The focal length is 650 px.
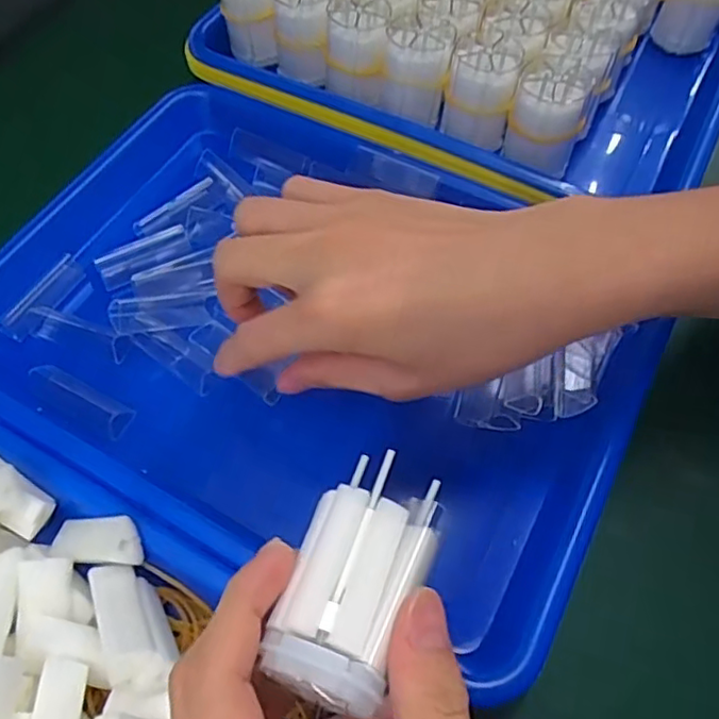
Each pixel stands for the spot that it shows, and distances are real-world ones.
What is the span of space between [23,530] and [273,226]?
169mm

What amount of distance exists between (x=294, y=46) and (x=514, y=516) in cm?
31.3

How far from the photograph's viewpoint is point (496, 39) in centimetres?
37.8

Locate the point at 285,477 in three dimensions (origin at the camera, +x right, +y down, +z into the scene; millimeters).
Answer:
(-36, 57, 318)

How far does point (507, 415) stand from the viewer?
322mm

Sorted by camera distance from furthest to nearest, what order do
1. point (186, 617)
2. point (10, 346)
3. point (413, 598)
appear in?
1. point (10, 346)
2. point (186, 617)
3. point (413, 598)

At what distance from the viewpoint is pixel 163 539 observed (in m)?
0.274

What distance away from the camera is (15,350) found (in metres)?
0.347

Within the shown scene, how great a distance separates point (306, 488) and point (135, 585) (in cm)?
9.0

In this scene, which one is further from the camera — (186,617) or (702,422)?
(702,422)

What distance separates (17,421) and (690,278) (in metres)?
0.294

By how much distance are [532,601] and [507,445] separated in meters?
0.072

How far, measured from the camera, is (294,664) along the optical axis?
6.95 inches

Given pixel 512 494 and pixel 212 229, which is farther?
pixel 212 229

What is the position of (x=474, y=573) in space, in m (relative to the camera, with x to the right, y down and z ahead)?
(0.052, 0.097, 0.300)

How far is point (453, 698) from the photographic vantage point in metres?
0.176

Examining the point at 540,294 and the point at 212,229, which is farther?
the point at 212,229

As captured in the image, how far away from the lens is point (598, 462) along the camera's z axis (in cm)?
31.1

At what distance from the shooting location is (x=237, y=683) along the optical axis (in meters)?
0.166

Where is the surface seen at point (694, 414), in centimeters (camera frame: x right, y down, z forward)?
(19.2, 3.1, 38.6)

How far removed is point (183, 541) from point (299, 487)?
0.064m

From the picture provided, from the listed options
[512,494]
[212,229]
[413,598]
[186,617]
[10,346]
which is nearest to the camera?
[413,598]

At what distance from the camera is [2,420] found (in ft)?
0.988
